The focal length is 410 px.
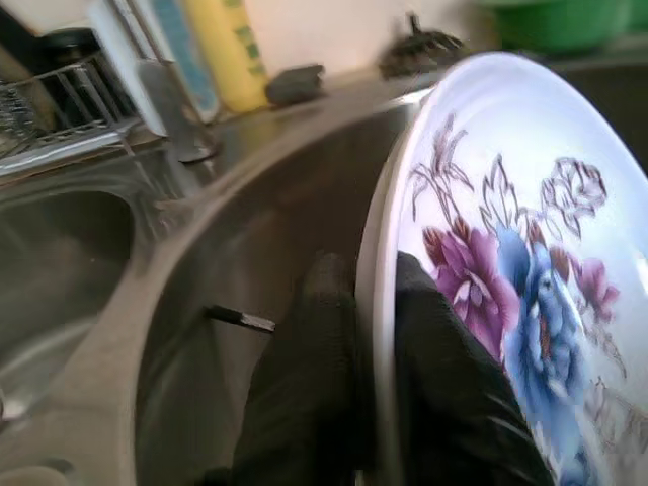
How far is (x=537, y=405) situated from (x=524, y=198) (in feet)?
0.24

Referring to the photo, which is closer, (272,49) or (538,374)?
(538,374)

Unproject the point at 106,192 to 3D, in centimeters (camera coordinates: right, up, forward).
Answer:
(-19.3, 4.0, 36.3)

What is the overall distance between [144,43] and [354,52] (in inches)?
7.65

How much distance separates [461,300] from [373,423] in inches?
2.55

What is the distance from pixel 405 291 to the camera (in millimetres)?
72

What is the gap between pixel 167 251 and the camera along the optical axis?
24.6 cm

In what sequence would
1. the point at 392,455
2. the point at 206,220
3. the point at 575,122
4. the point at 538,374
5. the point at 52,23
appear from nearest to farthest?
the point at 392,455, the point at 538,374, the point at 575,122, the point at 206,220, the point at 52,23

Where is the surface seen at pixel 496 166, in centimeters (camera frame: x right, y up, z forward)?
(6.1, 2.5, 14.3)

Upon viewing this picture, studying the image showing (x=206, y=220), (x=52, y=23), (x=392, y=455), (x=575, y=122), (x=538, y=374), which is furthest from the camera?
(x=52, y=23)

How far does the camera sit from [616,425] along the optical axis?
147 mm

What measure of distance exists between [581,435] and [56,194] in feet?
1.50

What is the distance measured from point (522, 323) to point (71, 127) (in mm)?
428

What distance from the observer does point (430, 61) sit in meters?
0.34

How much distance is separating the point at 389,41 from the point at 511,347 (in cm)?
35.1

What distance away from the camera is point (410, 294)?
0.232 feet

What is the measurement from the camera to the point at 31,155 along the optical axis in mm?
408

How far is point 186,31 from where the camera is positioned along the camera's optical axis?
34.4 centimetres

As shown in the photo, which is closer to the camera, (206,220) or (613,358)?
(613,358)

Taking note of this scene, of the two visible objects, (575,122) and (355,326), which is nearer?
(355,326)

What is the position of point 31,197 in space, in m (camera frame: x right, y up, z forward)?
(-0.296, 0.041, 0.413)

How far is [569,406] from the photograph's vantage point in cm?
13.9

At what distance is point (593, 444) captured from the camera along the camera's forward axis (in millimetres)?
141
